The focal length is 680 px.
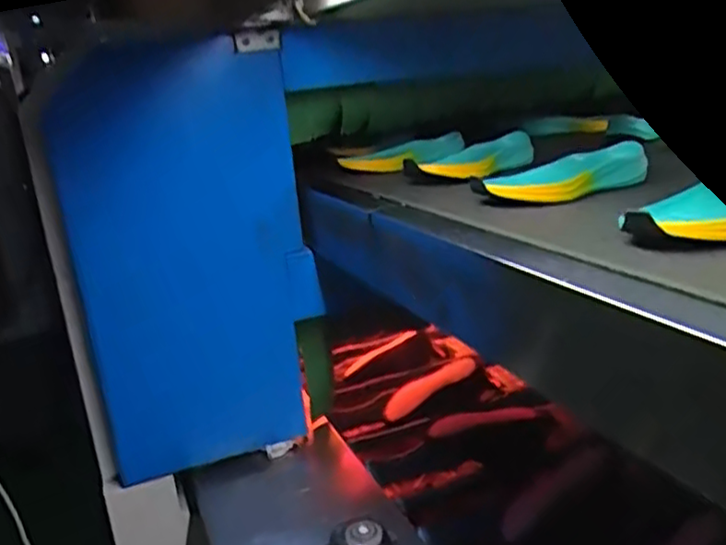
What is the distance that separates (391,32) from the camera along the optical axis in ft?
3.251

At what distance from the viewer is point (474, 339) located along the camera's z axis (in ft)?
3.103

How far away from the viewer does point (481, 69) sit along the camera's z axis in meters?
1.193

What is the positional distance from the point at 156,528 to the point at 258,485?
0.181m

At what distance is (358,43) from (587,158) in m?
0.360

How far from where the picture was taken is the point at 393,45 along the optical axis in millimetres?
1012

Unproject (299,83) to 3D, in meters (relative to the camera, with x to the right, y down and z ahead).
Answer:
(-0.087, -0.262, 0.945)

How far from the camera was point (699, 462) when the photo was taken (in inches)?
27.22

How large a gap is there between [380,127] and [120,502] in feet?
2.331

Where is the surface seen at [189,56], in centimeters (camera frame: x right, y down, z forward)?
(-21.2, -26.3, 83.1)

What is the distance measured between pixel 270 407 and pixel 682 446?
1073 millimetres

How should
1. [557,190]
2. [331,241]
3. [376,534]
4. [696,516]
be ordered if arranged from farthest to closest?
[331,241]
[696,516]
[557,190]
[376,534]

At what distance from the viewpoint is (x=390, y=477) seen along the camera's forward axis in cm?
115.1

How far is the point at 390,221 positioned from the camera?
0.788 m

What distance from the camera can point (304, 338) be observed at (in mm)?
1089

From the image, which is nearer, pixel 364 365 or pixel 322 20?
pixel 322 20

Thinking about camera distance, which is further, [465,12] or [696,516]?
[465,12]

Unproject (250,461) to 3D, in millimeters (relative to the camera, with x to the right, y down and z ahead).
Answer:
(-180, 302, 1086)

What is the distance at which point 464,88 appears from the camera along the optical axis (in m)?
1.186

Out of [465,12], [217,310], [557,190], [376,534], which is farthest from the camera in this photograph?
[217,310]

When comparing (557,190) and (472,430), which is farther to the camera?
(472,430)

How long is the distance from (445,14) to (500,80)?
0.697 feet

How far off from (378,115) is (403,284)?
0.338 meters
